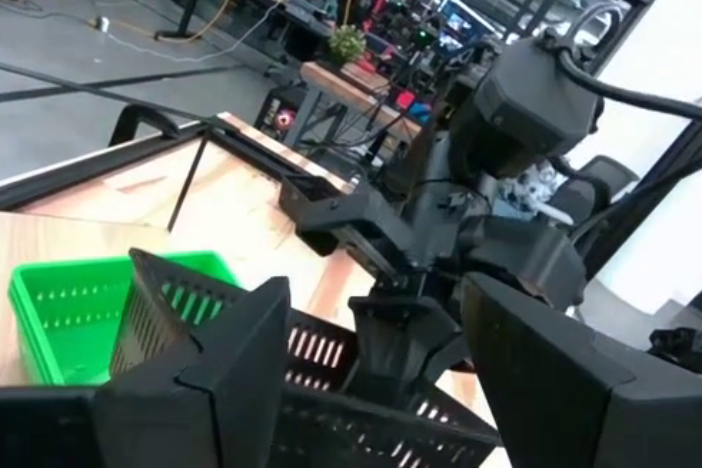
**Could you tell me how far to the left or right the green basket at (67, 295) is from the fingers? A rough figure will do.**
left by 8in

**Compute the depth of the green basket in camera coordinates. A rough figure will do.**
12in

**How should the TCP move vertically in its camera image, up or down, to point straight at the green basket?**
down

